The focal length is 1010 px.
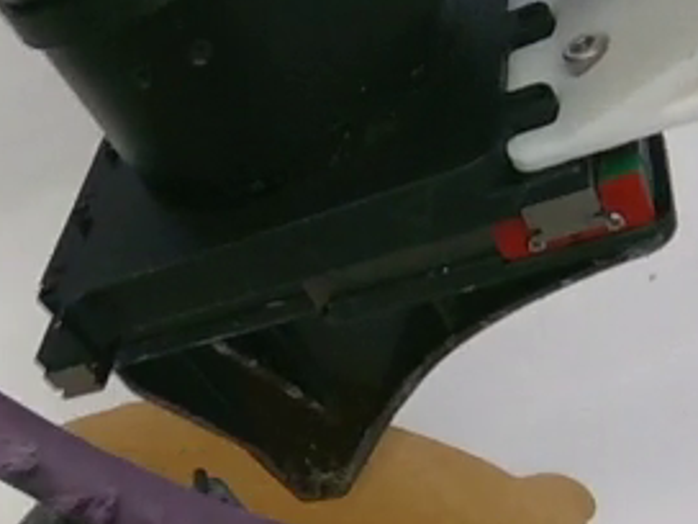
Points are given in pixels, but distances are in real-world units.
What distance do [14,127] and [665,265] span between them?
0.356 meters

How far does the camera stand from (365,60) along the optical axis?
0.146 metres

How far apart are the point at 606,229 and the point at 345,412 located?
8.7 centimetres

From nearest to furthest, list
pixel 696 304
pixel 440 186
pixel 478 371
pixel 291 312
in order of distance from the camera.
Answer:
1. pixel 440 186
2. pixel 291 312
3. pixel 478 371
4. pixel 696 304

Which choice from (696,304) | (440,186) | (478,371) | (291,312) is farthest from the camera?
(696,304)

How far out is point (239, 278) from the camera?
0.497 ft

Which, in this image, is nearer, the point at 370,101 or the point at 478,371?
the point at 370,101

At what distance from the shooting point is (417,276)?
0.152 m

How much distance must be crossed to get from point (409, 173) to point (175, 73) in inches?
1.36

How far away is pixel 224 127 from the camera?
5.71 inches

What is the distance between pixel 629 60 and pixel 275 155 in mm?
48

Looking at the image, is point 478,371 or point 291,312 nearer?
point 291,312

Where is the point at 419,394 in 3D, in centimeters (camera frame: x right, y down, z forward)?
(3.4, 6.6, 50.9)

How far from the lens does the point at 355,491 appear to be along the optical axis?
0.237m

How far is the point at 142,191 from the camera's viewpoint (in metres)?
0.169

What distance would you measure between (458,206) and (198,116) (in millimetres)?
38

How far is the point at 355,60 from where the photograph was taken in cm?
14.5

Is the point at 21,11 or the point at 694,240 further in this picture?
the point at 694,240

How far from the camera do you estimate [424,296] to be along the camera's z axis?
6.08 inches

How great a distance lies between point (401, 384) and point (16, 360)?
1.045 ft

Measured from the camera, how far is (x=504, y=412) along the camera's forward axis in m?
0.514

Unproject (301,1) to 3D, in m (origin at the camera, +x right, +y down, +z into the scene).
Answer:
(-0.007, -0.034, 0.138)

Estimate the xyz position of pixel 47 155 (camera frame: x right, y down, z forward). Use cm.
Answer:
(-16.0, -5.7, 52.4)
